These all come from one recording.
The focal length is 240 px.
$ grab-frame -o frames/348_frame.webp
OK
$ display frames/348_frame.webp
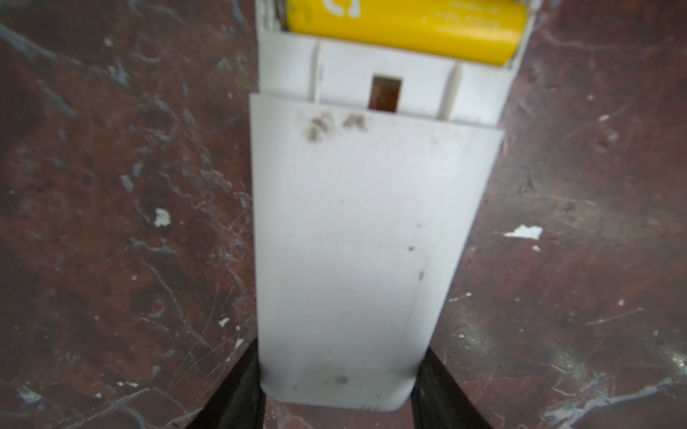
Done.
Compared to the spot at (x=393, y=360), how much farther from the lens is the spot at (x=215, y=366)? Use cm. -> 3.0 centimetres
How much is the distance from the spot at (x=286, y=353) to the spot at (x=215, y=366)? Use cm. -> 5.4 centimetres
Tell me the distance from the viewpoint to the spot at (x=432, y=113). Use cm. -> 5.2 centimetres
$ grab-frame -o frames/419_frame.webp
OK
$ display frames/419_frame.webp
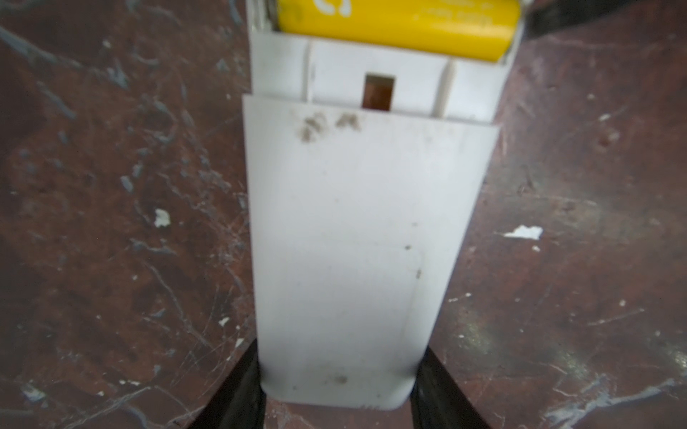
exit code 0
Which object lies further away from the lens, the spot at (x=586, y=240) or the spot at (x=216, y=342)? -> the spot at (x=216, y=342)
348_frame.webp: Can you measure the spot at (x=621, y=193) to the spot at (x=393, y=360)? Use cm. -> 8.1 centimetres
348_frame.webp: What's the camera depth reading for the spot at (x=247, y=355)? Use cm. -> 8.1 centimetres
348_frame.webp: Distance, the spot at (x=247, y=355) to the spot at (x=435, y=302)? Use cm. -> 6.3 centimetres
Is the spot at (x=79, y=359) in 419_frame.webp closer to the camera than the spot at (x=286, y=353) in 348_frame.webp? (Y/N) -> N
